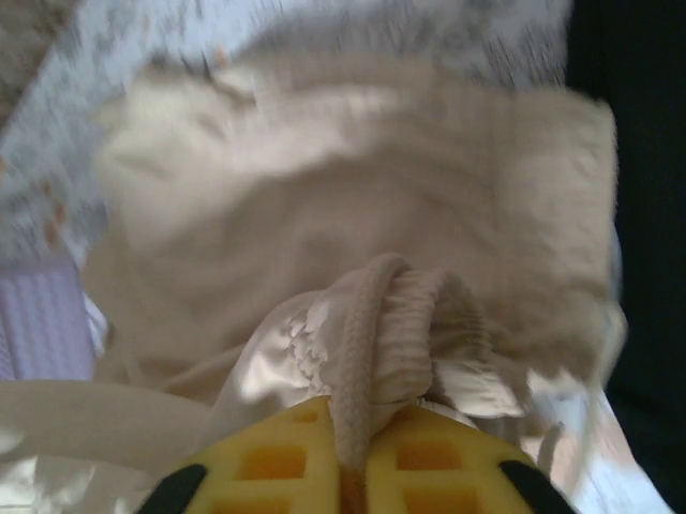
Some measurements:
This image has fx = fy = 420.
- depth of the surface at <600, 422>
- 19.1 cm
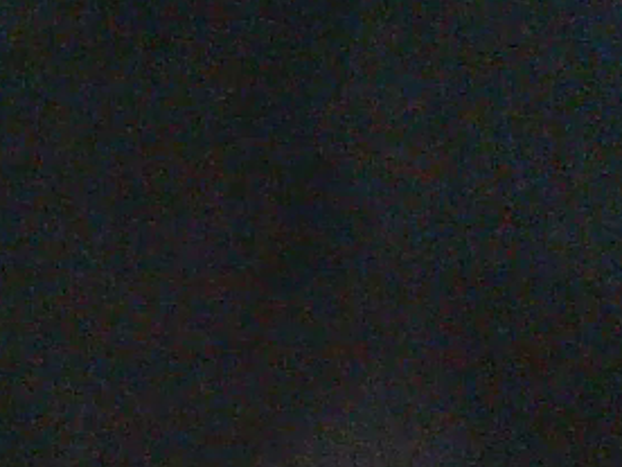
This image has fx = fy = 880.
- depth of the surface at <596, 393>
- 8.4 cm
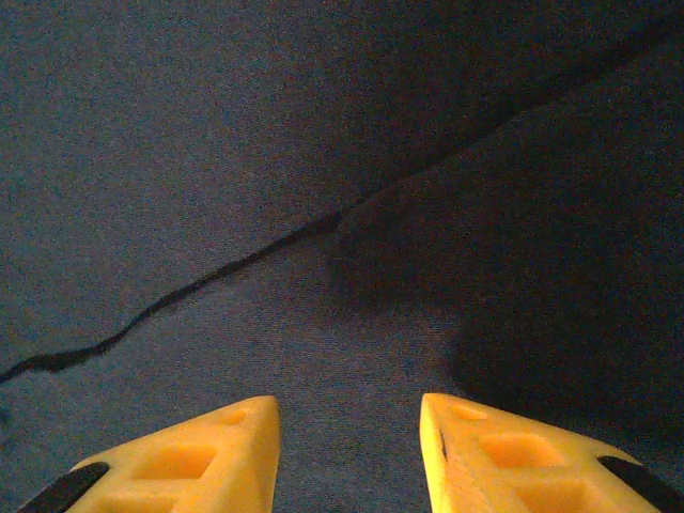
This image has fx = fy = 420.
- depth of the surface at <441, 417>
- 7.8 cm
